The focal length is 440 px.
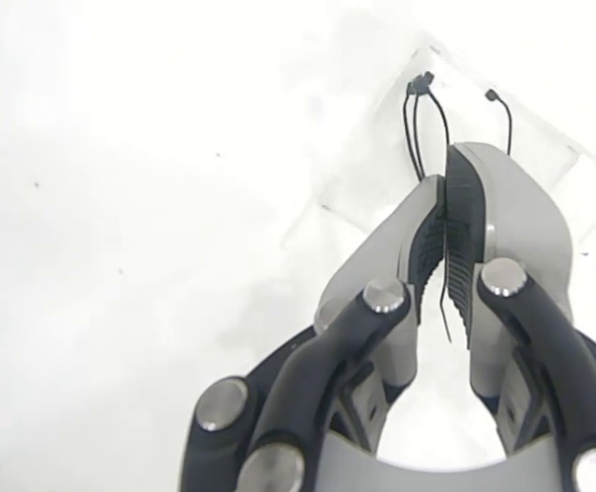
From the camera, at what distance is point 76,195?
0.229 meters

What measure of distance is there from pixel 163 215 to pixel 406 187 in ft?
0.356

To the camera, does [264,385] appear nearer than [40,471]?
Yes

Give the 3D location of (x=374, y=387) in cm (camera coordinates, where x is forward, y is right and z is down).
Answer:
(9.1, 1.6, 2.7)

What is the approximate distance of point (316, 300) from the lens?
0.737ft

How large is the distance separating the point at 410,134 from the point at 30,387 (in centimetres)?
22.8

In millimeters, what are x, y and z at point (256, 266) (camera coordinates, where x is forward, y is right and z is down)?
(224, -16, 8)

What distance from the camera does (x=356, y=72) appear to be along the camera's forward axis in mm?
172

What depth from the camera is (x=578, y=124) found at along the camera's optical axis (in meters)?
0.155

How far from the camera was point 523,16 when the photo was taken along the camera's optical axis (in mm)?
143

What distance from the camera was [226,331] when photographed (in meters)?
0.245

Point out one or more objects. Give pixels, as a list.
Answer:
- clear plastic sheet [562, 169]
- thin black zip tie [415, 111]

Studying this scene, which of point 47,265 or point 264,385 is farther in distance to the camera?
point 47,265

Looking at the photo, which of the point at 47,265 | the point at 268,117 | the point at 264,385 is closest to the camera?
the point at 264,385

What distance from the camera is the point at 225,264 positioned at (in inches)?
8.96

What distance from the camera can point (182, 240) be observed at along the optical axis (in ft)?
0.744

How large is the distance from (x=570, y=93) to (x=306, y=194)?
0.400ft

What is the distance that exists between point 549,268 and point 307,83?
12.8 cm
